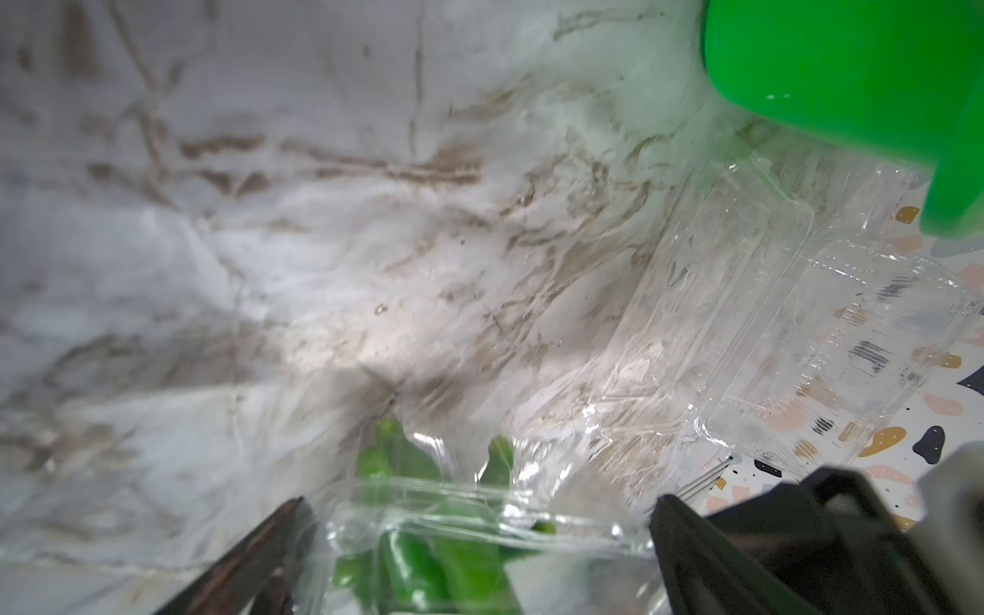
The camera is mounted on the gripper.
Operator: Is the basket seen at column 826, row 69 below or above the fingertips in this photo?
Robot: above
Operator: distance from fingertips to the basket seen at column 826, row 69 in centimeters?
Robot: 16.2 cm
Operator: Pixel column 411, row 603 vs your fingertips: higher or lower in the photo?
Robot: lower
